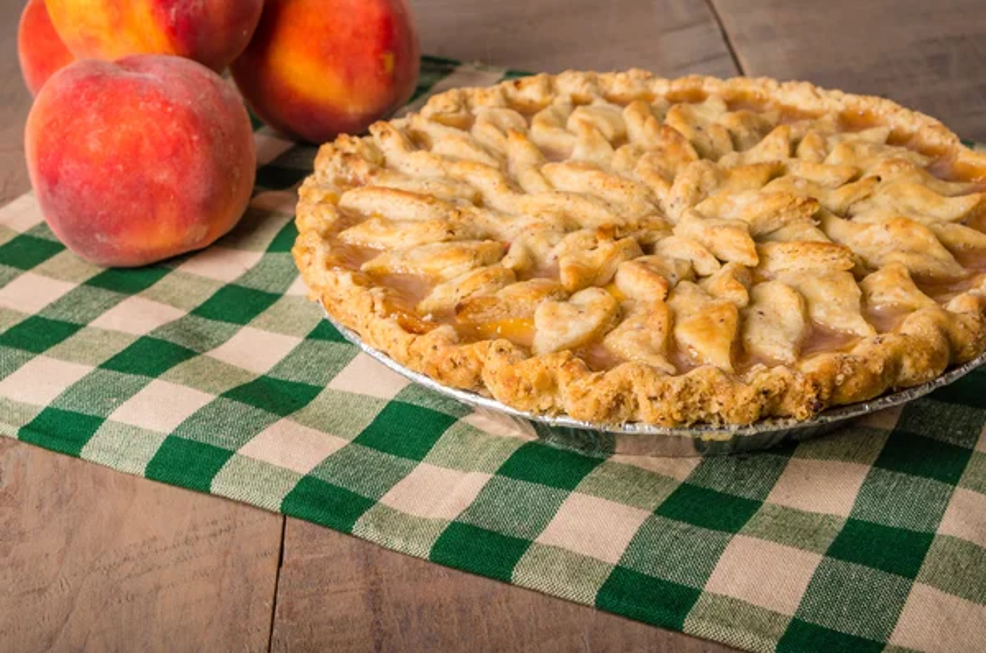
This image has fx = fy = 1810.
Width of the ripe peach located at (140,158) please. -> 3 inches
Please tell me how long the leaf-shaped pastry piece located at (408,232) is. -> 2 inches
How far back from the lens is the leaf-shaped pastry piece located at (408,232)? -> 22 inches
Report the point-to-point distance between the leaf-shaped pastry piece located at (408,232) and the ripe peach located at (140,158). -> 4 inches
